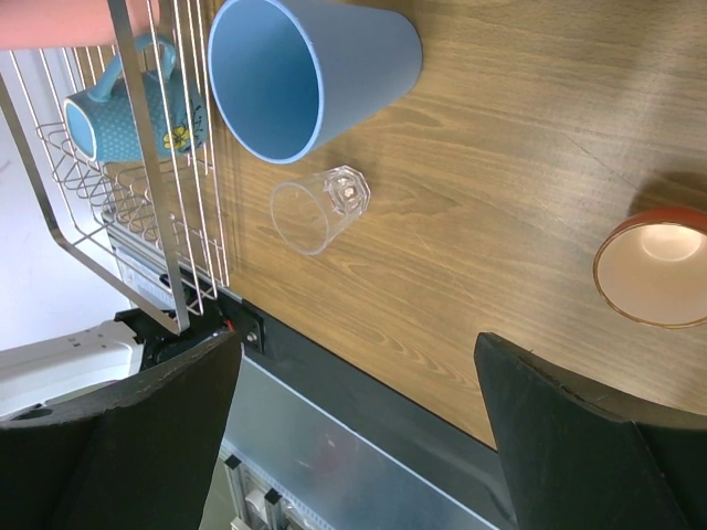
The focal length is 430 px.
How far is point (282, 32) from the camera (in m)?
0.263
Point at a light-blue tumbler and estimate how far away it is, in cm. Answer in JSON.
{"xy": [304, 72], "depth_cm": 29.4}
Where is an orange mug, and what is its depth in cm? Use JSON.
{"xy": [656, 267], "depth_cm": 27.3}
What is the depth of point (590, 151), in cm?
26.9
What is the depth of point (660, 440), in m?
0.061
